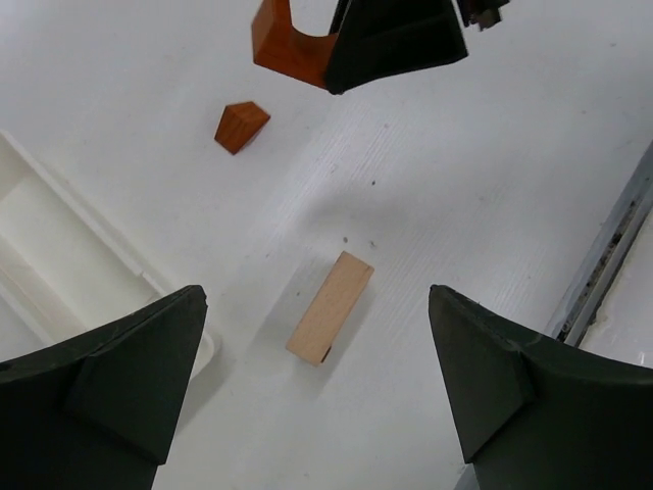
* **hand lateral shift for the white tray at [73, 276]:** Left 24.6 cm
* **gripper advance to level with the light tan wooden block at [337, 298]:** 8.7 cm
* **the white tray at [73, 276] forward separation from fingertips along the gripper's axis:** 14.6 cm
